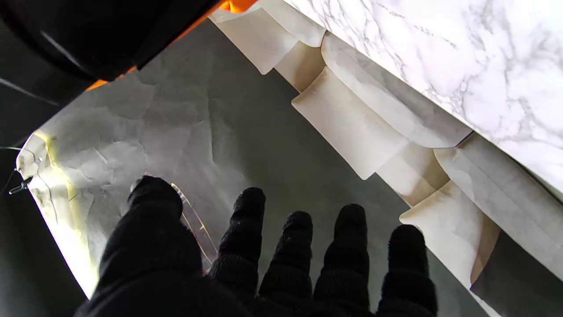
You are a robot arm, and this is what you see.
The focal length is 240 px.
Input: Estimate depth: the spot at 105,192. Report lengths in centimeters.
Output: 86.6
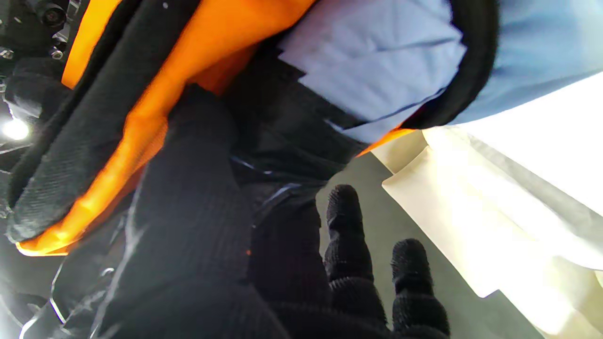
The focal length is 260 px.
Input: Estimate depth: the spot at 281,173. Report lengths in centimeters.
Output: 9.6
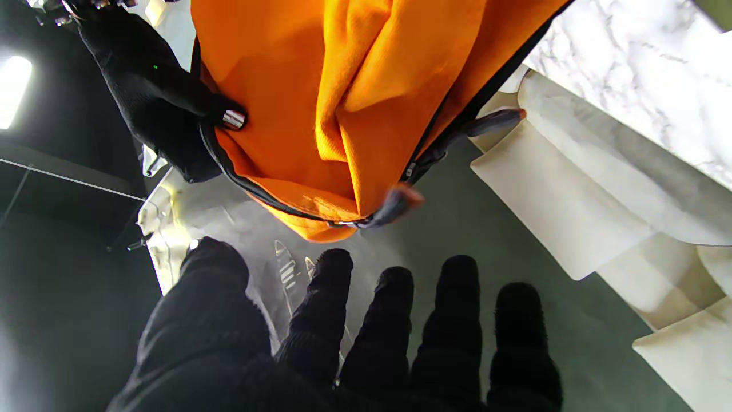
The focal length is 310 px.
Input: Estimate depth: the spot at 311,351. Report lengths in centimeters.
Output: 10.2
